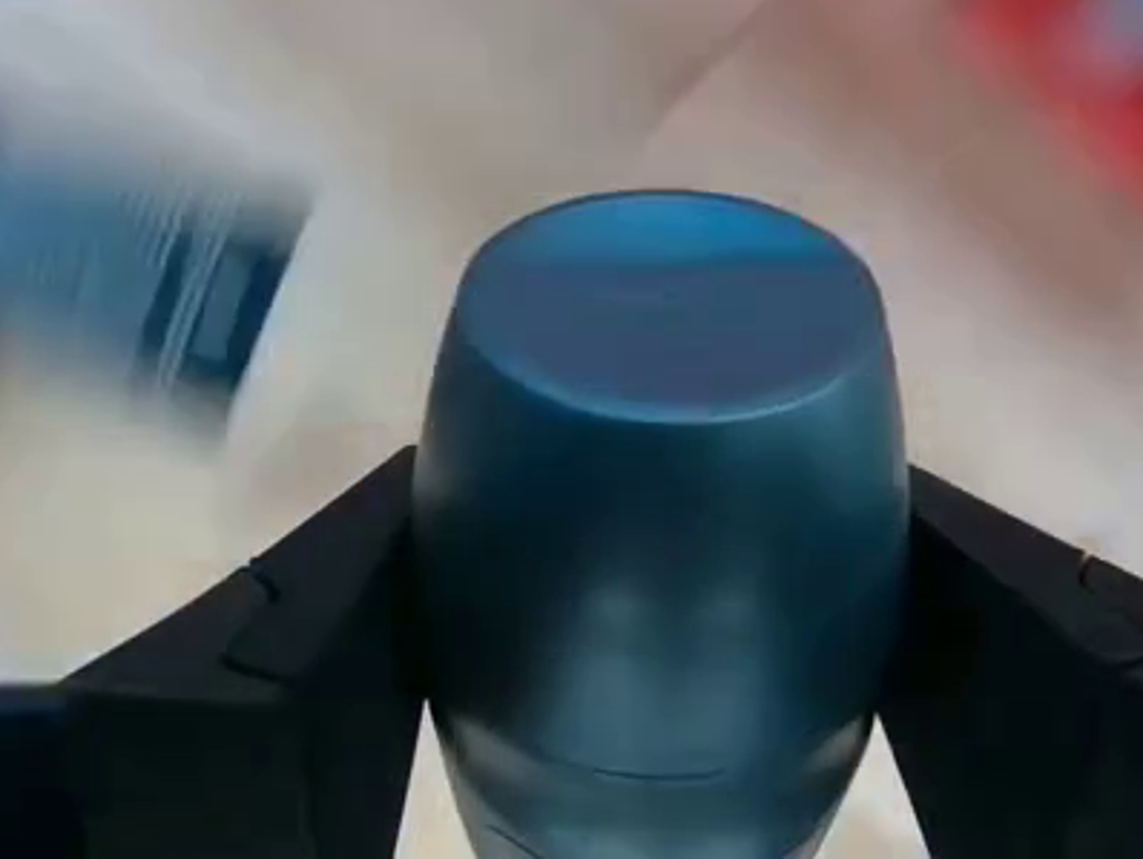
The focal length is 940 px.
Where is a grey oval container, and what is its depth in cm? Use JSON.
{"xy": [656, 458], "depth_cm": 6.9}
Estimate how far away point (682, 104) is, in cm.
19.6
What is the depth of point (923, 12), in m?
0.194
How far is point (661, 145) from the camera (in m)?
0.197
